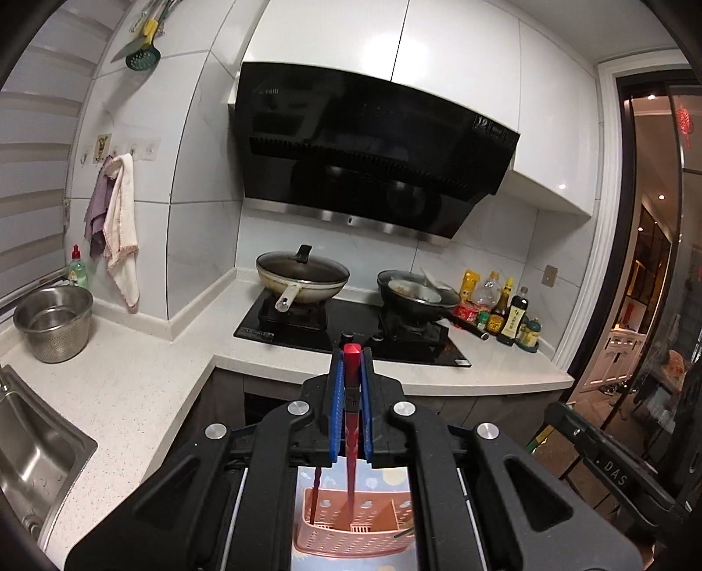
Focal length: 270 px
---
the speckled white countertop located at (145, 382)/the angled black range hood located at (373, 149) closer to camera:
speckled white countertop
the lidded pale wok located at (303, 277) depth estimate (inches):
32
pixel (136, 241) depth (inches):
20
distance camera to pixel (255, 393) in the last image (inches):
27
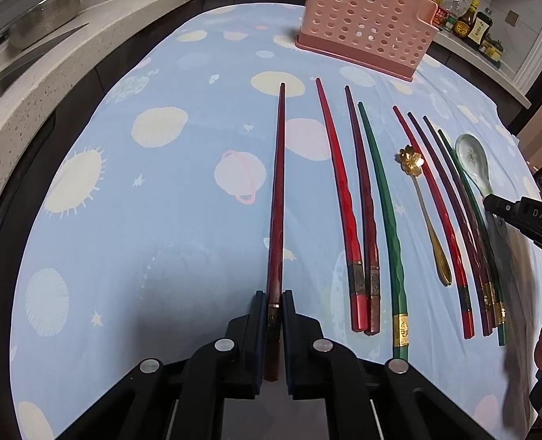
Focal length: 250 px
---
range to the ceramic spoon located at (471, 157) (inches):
9
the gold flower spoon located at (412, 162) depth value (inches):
7
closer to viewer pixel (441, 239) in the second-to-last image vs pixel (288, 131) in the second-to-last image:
pixel (288, 131) in the second-to-last image
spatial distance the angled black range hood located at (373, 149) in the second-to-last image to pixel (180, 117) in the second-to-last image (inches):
22
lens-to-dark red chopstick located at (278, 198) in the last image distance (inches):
6
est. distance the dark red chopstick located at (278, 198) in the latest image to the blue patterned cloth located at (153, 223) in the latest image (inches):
3
